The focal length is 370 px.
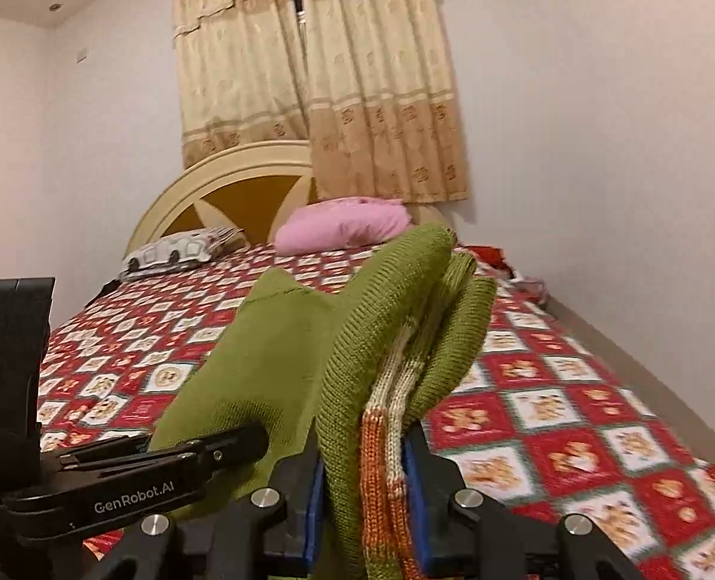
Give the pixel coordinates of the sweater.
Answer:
[388, 376]

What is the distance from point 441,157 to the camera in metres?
1.783

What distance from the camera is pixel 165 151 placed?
1.800 m

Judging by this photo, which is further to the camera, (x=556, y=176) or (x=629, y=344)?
(x=556, y=176)

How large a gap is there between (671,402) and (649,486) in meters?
1.223

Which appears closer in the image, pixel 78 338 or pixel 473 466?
pixel 473 466

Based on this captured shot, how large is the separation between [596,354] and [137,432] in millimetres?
1890

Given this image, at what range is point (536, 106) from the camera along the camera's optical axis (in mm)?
1717

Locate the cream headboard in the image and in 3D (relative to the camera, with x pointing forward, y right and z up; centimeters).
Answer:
(222,186), at (182.5, -71.3, 56.9)

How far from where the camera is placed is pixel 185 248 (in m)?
1.551

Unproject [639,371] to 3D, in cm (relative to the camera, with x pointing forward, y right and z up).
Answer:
(120.5, 120.7, -30.4)

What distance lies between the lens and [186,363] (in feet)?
1.990

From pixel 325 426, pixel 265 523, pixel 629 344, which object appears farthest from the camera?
pixel 629 344

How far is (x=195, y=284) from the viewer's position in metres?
1.260

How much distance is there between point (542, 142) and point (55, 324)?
3.123m

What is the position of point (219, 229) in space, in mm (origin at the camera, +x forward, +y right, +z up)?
(1741, -688, 318)

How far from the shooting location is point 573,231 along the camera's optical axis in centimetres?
165.4

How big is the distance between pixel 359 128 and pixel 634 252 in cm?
139.1

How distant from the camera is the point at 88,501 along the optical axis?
0.266ft
